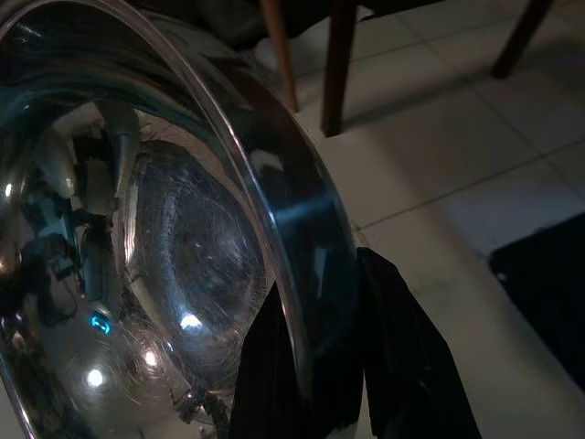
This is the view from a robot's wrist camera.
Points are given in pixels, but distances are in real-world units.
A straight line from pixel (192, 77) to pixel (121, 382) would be 15.4 cm long.
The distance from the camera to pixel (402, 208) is 87.2 cm.
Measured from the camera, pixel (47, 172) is 15.4 cm away.
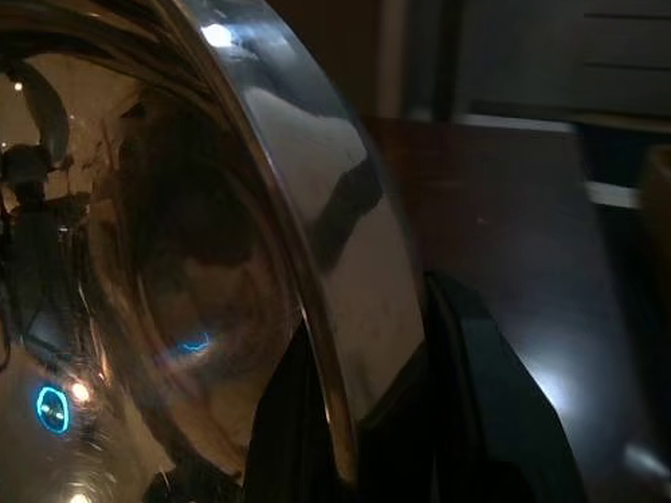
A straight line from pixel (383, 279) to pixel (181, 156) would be 6.9 cm long.
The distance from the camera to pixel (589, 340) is 33.2 cm.
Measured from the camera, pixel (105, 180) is 14.1 cm away.
